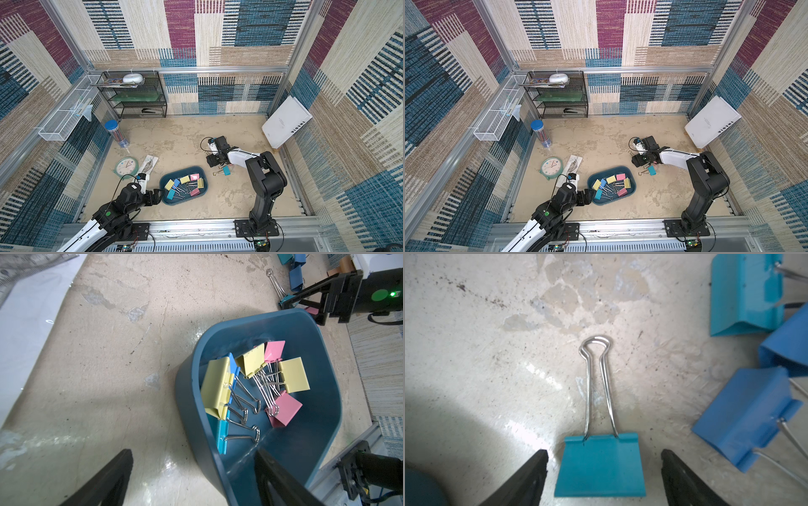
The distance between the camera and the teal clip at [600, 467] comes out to 8 cm.
